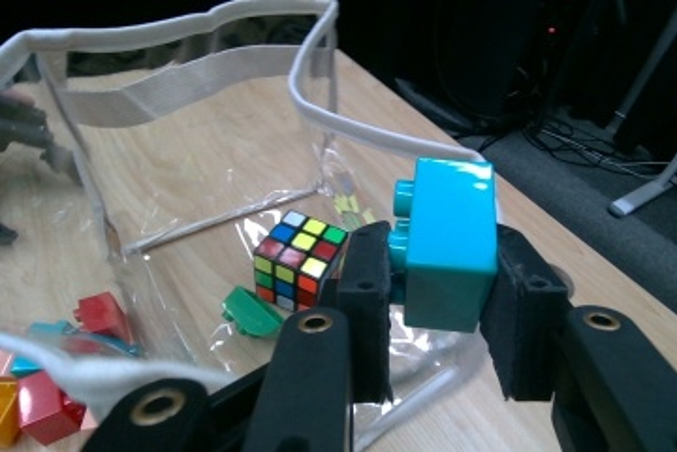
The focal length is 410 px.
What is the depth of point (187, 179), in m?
0.425
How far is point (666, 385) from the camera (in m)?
0.054
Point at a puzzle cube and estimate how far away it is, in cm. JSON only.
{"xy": [298, 253], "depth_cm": 31.0}
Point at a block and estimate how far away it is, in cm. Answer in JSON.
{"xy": [440, 240], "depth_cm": 9.3}
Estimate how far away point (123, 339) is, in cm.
28.1
